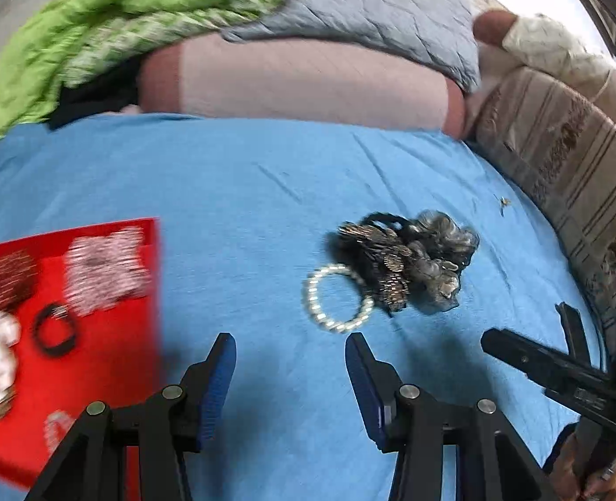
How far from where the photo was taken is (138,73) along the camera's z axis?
0.397m

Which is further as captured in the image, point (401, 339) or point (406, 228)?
point (406, 228)

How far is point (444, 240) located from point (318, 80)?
16.43 inches

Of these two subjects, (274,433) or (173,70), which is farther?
(173,70)

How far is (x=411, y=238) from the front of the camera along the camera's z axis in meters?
0.254

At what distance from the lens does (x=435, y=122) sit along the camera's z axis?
584mm

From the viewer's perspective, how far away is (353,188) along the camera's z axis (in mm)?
358

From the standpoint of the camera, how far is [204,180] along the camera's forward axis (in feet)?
1.036

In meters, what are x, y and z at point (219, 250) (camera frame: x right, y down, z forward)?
(-0.084, -0.001, 0.250)

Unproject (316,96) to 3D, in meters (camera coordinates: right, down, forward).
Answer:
(0.022, -0.318, 0.495)

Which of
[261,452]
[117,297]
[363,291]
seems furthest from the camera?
[363,291]

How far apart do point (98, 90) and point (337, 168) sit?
542mm

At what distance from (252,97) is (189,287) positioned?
420 millimetres

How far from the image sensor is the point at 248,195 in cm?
30.9

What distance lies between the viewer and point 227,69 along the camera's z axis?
1.378ft

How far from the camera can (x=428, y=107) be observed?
1.817 feet

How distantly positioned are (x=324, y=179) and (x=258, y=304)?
0.208 m
